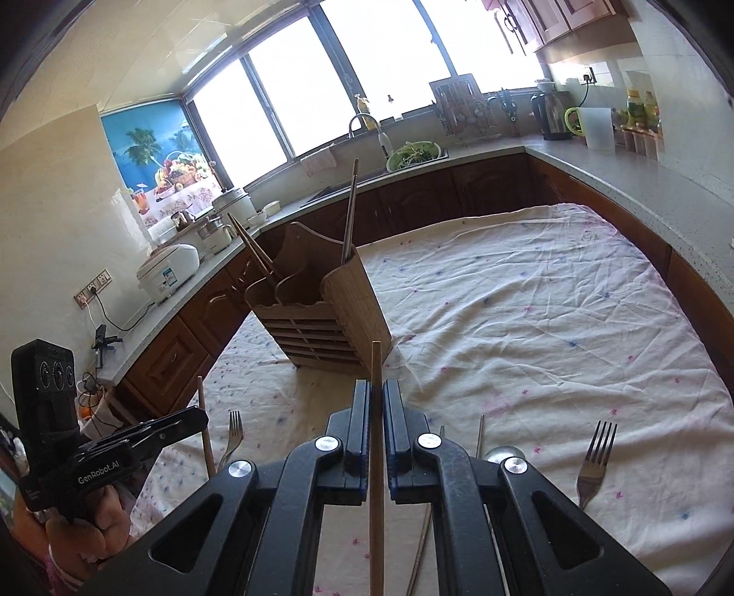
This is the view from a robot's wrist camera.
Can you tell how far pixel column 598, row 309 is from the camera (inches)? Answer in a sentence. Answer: Pixel column 598, row 309 lies at roughly 10.3 inches from the camera.
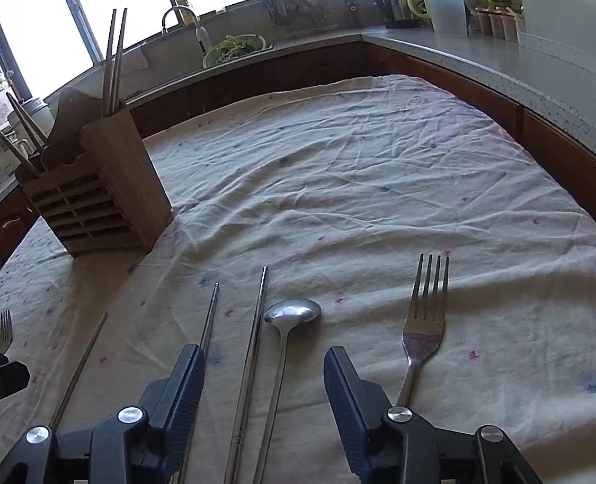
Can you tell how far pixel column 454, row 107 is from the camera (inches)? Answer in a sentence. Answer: Pixel column 454, row 107 lies at roughly 15.6 inches from the camera.
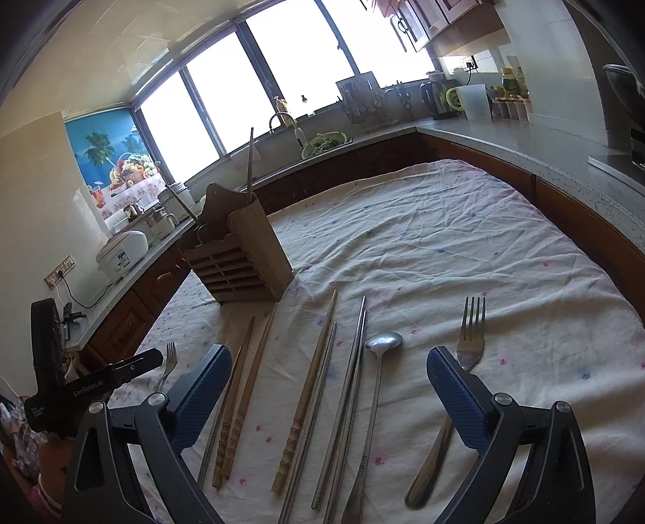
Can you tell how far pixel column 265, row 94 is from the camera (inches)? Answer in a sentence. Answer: Pixel column 265, row 94 lies at roughly 62.6 inches from the camera.
